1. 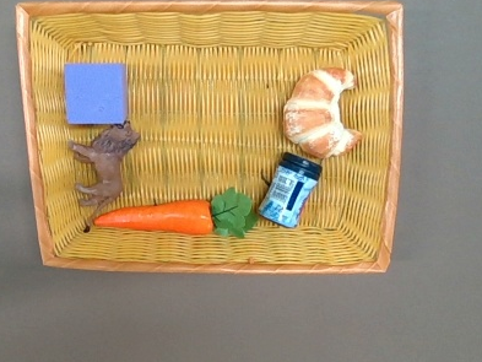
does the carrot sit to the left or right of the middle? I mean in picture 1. Left.
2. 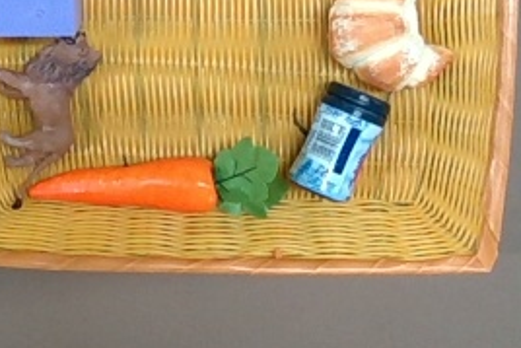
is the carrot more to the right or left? Left.
